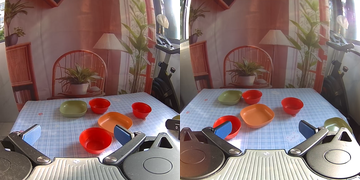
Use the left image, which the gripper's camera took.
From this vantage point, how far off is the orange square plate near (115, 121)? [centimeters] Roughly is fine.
about 54 cm
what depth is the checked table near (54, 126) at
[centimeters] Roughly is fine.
about 50 cm
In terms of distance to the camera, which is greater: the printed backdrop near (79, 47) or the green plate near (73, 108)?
the printed backdrop
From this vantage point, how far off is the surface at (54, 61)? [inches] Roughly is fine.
about 30 in
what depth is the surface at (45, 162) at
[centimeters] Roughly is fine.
about 5 cm
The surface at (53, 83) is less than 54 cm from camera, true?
no
